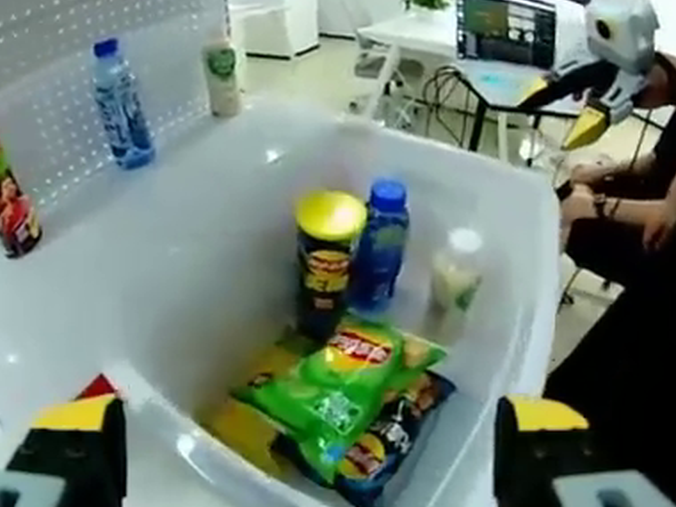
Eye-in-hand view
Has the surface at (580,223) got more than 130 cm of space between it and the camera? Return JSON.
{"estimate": false}
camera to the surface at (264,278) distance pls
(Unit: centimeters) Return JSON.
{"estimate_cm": 41.4}
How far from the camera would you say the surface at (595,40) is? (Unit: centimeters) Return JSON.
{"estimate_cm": 27.9}
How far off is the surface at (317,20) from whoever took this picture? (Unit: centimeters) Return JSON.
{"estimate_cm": 440.6}
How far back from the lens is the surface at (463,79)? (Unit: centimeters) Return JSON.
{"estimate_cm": 83.7}
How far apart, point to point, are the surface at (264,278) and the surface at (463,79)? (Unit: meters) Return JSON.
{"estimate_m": 0.747}
